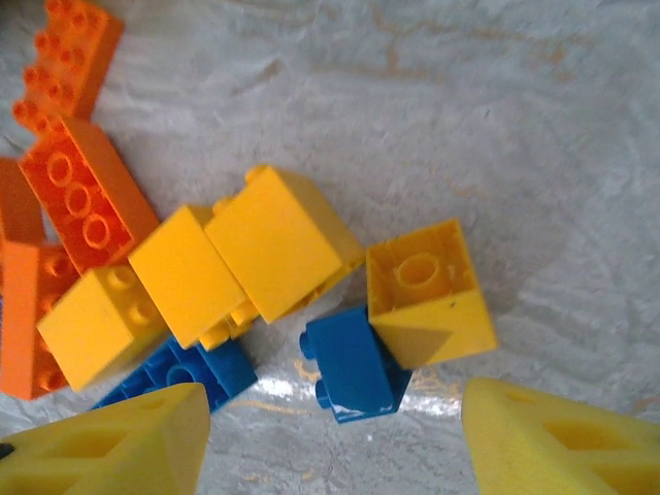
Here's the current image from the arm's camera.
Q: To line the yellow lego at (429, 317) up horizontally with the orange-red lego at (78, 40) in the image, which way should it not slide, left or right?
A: right
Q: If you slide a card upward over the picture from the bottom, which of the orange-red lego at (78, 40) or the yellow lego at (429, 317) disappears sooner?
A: the yellow lego
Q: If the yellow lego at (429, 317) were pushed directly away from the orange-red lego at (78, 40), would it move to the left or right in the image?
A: right
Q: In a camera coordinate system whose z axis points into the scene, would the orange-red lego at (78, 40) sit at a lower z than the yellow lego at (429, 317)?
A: no
